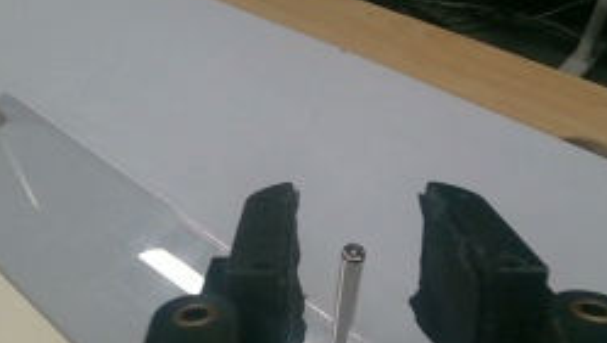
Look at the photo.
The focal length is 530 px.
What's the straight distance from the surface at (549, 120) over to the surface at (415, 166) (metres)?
0.114 metres.

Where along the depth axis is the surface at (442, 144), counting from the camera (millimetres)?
269 millimetres.

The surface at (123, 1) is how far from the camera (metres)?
0.375 metres.

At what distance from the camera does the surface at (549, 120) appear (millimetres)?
316 millimetres.

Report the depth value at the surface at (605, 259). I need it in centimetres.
21.7 centimetres.

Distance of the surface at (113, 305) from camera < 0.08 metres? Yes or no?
No.

